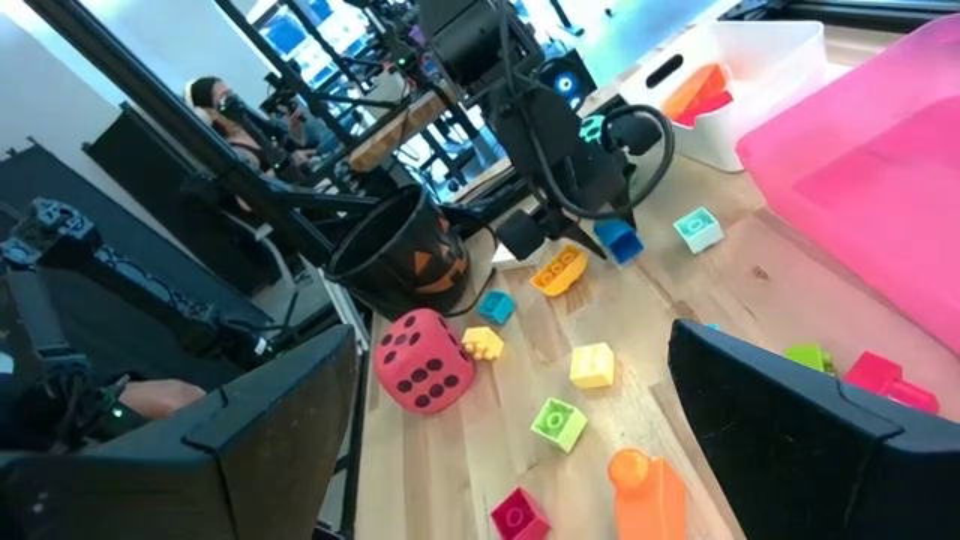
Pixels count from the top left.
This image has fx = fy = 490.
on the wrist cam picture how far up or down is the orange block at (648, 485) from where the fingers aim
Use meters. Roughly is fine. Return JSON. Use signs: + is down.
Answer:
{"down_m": 0.17}
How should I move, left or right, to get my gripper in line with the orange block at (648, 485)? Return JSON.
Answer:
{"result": "right"}
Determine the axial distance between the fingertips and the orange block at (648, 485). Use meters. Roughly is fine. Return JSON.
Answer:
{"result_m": 0.14}
